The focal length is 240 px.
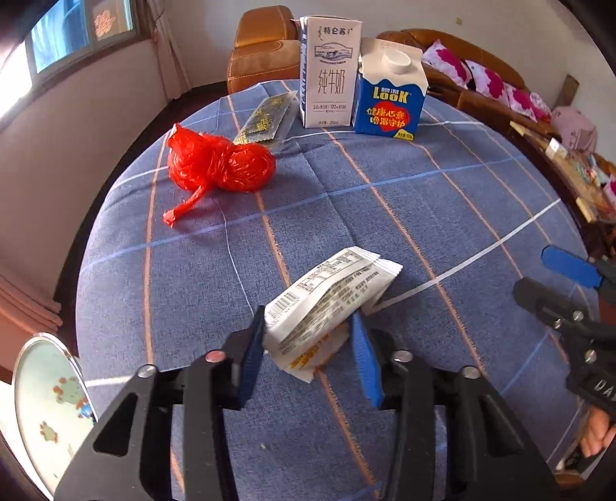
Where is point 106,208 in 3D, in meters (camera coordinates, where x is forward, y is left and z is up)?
(0.161, 0.191, 0.042)

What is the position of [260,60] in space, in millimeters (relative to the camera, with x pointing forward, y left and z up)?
(721, 194, 786)

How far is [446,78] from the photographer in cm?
114.1

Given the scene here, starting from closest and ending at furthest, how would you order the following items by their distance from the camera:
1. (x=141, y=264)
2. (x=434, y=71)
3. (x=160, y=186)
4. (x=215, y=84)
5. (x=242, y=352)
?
(x=242, y=352) → (x=141, y=264) → (x=160, y=186) → (x=434, y=71) → (x=215, y=84)

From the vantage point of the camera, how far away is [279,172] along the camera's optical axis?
0.192 metres

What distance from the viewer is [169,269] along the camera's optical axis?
13.6cm

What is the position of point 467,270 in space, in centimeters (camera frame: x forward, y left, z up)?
(14.2, -11.4, -1.2)

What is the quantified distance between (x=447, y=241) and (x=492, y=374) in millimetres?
102

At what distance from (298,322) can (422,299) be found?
0.263 ft

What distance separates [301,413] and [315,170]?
177 mm

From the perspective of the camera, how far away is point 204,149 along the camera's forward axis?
0.474 feet

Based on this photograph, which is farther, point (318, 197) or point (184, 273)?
point (318, 197)

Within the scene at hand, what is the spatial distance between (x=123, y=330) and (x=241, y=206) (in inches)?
4.80

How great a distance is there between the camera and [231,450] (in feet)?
0.262

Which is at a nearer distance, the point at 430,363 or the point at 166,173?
the point at 430,363

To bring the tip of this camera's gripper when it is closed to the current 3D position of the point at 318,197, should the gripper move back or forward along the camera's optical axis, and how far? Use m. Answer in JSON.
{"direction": "forward", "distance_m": 0.046}

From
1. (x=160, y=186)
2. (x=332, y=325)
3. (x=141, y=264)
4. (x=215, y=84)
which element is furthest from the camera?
(x=215, y=84)

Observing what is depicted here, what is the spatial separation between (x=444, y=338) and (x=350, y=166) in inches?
6.20

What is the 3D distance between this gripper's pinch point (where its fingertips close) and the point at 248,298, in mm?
35

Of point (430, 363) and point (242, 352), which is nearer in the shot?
point (242, 352)

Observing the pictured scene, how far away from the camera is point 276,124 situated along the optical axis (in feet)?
0.696

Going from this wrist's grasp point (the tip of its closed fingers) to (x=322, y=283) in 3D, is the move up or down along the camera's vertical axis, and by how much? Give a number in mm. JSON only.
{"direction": "up", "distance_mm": 20}

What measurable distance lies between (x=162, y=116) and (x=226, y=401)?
2318mm

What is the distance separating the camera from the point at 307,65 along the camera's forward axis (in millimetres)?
178

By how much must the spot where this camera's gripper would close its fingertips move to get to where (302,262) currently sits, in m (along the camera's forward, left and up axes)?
(0.016, 0.003, 0.029)

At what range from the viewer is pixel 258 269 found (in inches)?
5.62

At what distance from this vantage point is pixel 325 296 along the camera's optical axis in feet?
0.358
